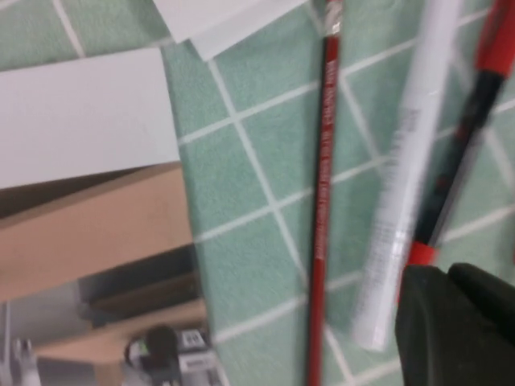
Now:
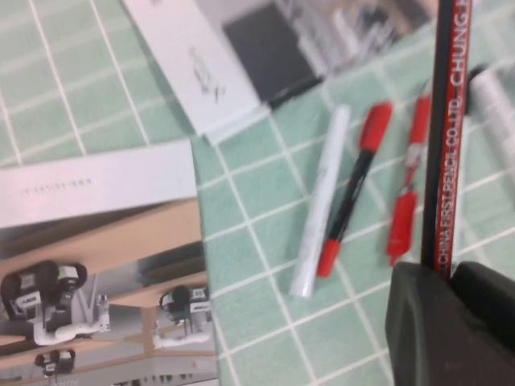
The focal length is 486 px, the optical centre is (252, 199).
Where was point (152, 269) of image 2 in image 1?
[107, 297]
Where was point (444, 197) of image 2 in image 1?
out of view
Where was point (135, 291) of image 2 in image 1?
[80, 335]
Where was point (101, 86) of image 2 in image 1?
out of view
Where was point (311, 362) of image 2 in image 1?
out of view
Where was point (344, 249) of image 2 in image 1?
[440, 253]
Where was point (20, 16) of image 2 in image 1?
out of view
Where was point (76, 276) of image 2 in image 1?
out of view
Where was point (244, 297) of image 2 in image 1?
[270, 339]
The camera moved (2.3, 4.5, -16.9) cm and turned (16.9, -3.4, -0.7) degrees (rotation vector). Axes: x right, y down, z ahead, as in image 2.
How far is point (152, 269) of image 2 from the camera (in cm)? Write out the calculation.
In image 1: (107, 297)
Lens distortion: small
With the camera's turn undone = (107, 297) rotated by (-16.9, 3.4, 0.7) degrees = (122, 456)
Shift in y = 456 - 269 = 187 px
Pixels from centre = 456 - 199 = 257 px
Depth = (focal length · move down - pixels from centre · move ahead) / shift = (486 · 4.5 - 257 · (-16.9)) / 187 = (2187 - (-4343.3)) / 187 = 6530.3 / 187 = 34.9 cm
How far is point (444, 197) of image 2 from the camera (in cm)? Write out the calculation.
In image 1: out of view, so can't triangulate
Estimated depth ≈ 10.3 cm
